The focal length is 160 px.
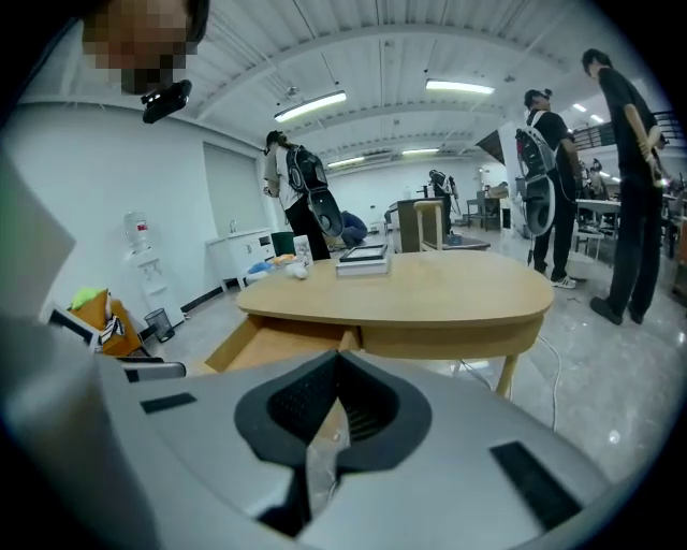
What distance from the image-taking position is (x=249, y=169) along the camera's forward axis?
3.054m

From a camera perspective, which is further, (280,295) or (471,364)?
(471,364)

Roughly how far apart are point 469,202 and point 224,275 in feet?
19.898

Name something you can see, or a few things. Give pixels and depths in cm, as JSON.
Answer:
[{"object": "table", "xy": [428, 291], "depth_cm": 34.4}, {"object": "drawer", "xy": [267, 342], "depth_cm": 42.6}]

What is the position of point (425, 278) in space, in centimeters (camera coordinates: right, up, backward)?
(22.8, -2.0, -41.2)

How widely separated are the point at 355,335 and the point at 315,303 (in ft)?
0.402

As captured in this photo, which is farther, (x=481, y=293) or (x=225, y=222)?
(x=225, y=222)

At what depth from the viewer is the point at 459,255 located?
0.549 m

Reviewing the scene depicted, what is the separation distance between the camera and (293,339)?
421 mm

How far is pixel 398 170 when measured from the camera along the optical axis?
451.5 cm

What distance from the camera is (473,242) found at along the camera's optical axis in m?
0.850

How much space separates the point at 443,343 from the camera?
281 mm

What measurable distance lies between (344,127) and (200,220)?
3.614m

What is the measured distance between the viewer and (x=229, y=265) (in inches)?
78.96

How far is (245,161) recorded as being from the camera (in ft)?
9.494

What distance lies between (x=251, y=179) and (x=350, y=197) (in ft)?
9.881

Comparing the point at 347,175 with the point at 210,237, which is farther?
the point at 347,175

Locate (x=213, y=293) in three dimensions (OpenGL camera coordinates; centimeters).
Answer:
(-189.1, -33.2, -202.0)
